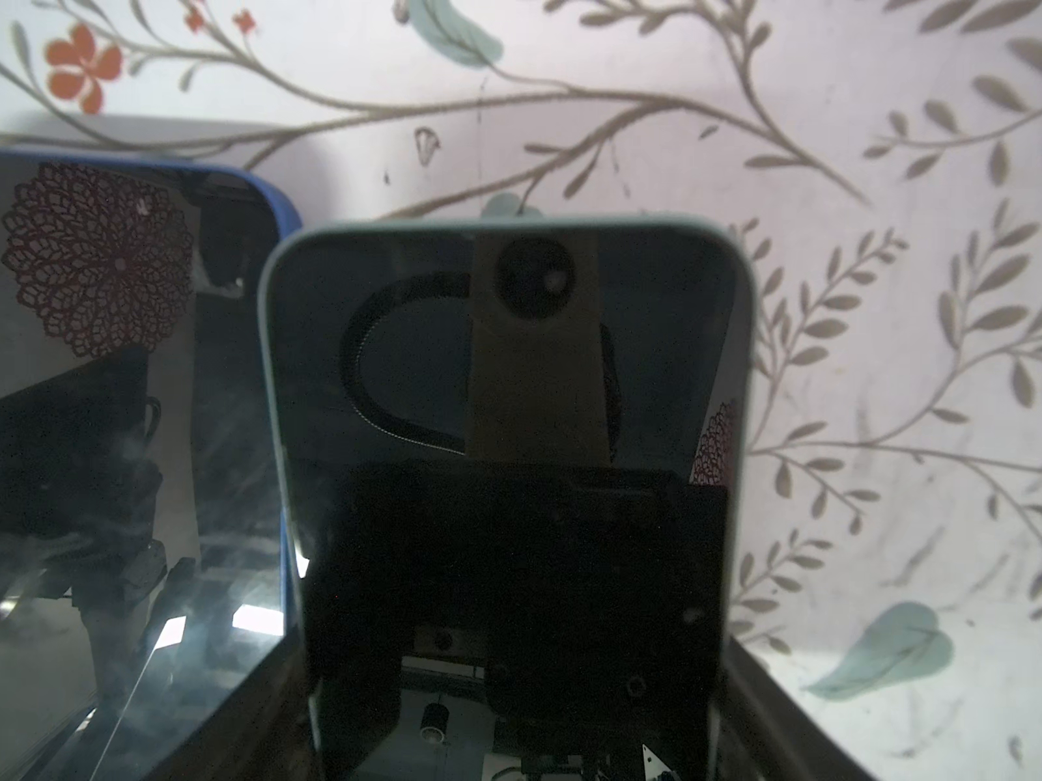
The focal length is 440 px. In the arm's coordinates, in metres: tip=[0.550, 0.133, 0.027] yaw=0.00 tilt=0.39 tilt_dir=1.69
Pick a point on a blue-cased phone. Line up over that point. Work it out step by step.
Blue-cased phone: at (93, 440)
Where the gripper would land: (506, 627)
Offset right in the picture ≈ -0.084 m
Offset up in the picture ≈ 0.039 m
Picture right, in the arm's axes = (cos(yaw), sin(yaw)) = (cos(0.00), sin(0.00)) = (1.000, 0.000)
Picture up, in the arm's axes = (-sin(yaw), cos(yaw)) = (0.000, 1.000)
Move = offset right * picture right + offset up * picture up = -0.084 * (1.000, 0.000) + 0.039 * (0.000, 1.000) = (-0.084, 0.039) m
Goal = tip + move = (0.550, 0.133) + (-0.084, 0.039) = (0.466, 0.172) m
Distance to move = sqrt((-0.084)^2 + 0.039^2) = 0.093 m
Lined up already (within 0.02 m)? 0.093 >= 0.02, so no
